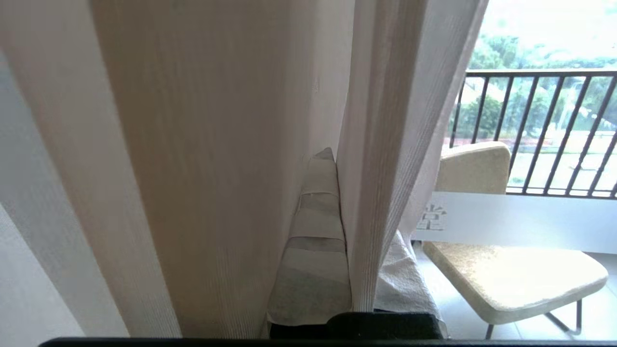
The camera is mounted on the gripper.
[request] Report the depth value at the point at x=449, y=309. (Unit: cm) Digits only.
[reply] 155.9
